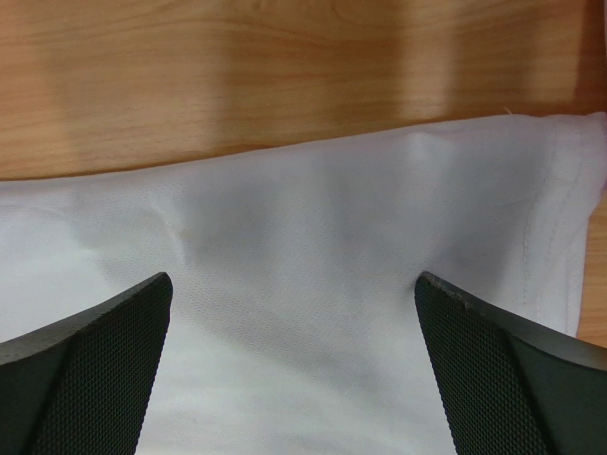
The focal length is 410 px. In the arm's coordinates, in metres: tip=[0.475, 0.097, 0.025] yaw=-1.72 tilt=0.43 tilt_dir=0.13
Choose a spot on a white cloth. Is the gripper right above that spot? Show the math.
White cloth: pixel (294, 232)
Spot straight below the gripper: (297, 263)
Error right in the image ≈ -0.001 m
Error up in the image ≈ 0.013 m
Image right, in the arm's axes = (cos(yaw), sin(yaw)) = (cos(-1.72), sin(-1.72)) = (-0.149, -0.989)
Image up, in the arm's axes = (-sin(yaw), cos(yaw)) = (0.989, -0.149)
Move = error right × image right + error up × image up = -0.001 × (-0.149, -0.989) + 0.013 × (0.989, -0.149) = (0.013, -0.001) m
New position = tip + move = (0.475, 0.097) + (0.013, -0.001) = (0.488, 0.096) m
Length of the move = √(0.013² + (-0.001)²) = 0.013 m
Lined up (within 0.02 m)? 0.013 < 0.02, so yes
